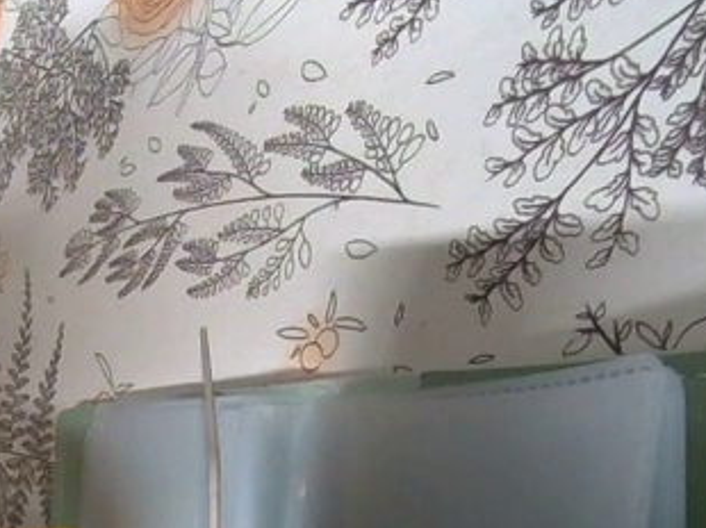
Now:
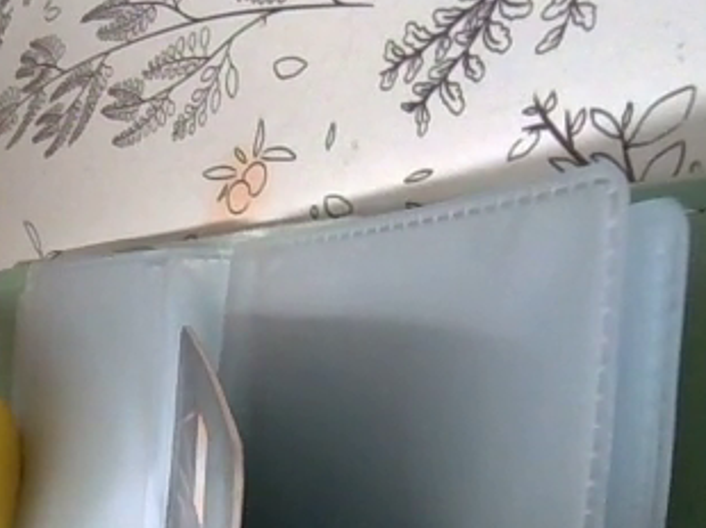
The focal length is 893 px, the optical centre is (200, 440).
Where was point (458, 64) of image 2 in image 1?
[517, 268]
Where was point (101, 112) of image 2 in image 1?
[175, 264]
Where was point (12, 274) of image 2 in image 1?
[80, 411]
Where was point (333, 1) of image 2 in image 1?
[401, 198]
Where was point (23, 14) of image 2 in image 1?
[98, 166]
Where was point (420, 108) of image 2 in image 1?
[482, 300]
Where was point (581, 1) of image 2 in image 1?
[626, 230]
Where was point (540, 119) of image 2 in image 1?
[591, 324]
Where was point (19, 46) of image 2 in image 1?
[93, 194]
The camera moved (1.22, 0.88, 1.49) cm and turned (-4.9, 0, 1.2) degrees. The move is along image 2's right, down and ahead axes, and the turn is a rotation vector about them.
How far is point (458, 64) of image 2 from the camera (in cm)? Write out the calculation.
In image 1: (517, 268)
Lens distortion: small
With the camera's turn undone = (517, 268) rotated by (4.9, 0, -1.2) degrees = (519, 180)
Parallax in y = 180 - 64 = 116 px
Pixels from centre = 180 - 440 = -260 px
Depth = (focal length * move down - pixels from centre * move ahead) / parallax = (893 * 0.88 - (-260) * 1.49) / 116 = (785.84 - (-387.4)) / 116 = 1173.24 / 116 = 10.1 cm
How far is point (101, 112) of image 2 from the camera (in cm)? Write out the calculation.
In image 1: (175, 264)
Lens distortion: small
With the camera's turn undone = (175, 264) rotated by (4.9, 0, -1.2) degrees = (170, 184)
Parallax in y = 184 - 112 = 72 px
Pixels from centre = 184 - 440 = -256 px
Depth = (focal length * move down - pixels from centre * move ahead) / parallax = (893 * 0.88 - (-256) * 1.49) / 72 = (785.84 - (-381.44)) / 72 = 1167.28 / 72 = 16.2 cm
